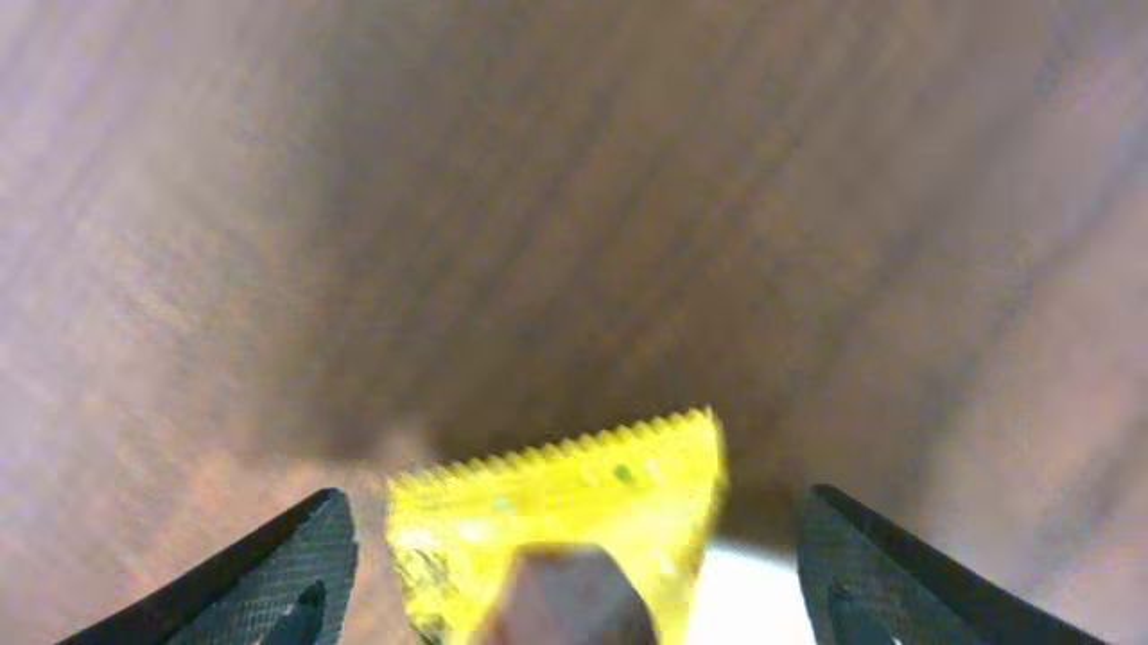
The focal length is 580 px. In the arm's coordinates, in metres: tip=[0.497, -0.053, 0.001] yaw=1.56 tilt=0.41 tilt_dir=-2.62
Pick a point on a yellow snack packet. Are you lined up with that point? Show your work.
Yellow snack packet: pixel (592, 475)
Going straight down, the gripper lands at: (567, 533)
Error right in the image ≈ 0.005 m
Error up in the image ≈ 0.010 m
Image right, in the arm's axes = (cos(yaw), sin(yaw)) = (cos(1.56), sin(1.56)) = (0.011, 1.000)
Image up, in the arm's axes = (-sin(yaw), cos(yaw)) = (-1.000, 0.011)
Move = error right * image right + error up * image up = 0.005 * (0.011, 1.000) + 0.010 * (-1.000, 0.011) = (-0.010, 0.005) m
New position = tip + move = (0.497, -0.053) + (-0.010, 0.005) = (0.487, -0.048) m
Distance to move = sqrt((-0.010)^2 + 0.005^2) = 0.011 m
Lined up (within 0.02 m)? 0.011 < 0.02, so yes
